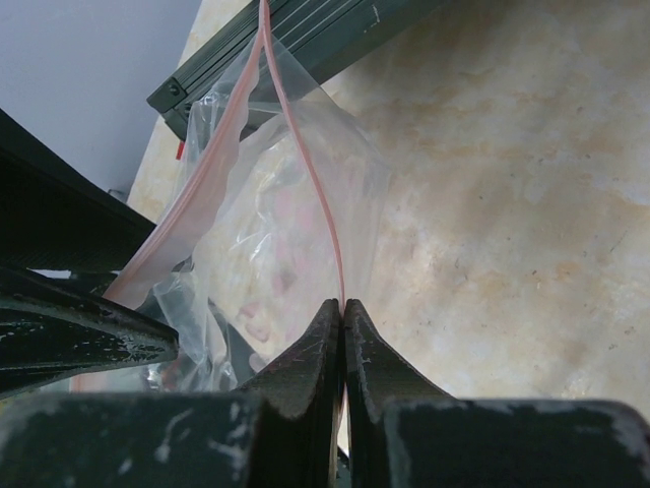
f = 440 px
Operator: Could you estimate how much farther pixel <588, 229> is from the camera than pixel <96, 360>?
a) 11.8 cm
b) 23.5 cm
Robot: a) 11.8 cm
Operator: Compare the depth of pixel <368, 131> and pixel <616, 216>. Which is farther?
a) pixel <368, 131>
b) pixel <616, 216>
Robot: a) pixel <368, 131>
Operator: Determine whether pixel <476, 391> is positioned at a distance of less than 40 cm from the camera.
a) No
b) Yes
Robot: b) Yes
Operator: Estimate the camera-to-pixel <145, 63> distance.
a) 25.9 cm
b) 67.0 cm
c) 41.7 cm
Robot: b) 67.0 cm
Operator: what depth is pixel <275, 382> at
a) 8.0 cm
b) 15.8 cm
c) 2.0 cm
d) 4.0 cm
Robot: a) 8.0 cm
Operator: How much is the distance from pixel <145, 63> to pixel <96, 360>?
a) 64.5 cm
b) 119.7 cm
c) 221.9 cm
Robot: a) 64.5 cm
